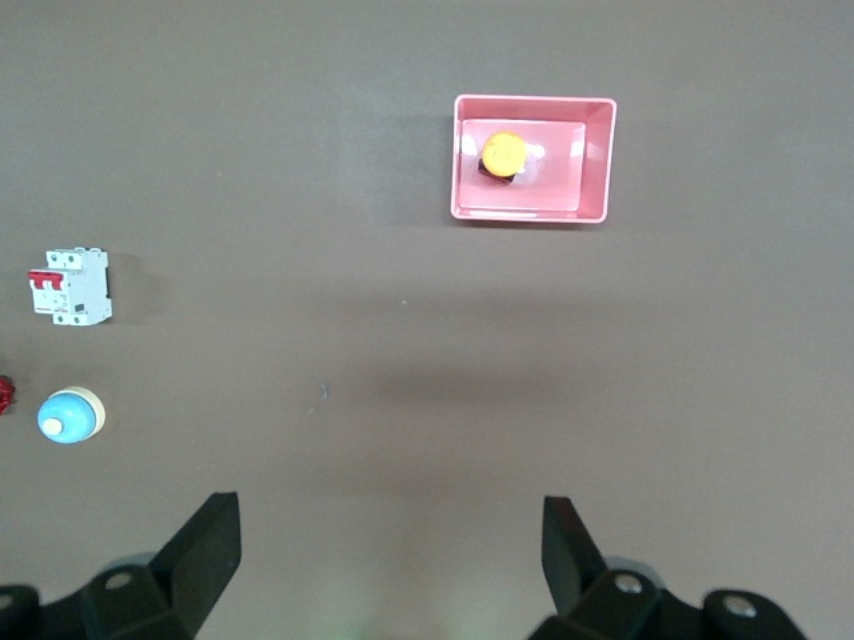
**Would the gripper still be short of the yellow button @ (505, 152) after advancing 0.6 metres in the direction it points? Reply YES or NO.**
NO

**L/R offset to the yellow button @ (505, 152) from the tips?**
80 millimetres right

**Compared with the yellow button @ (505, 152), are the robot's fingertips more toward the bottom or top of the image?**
bottom

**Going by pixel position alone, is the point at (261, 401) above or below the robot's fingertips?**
above

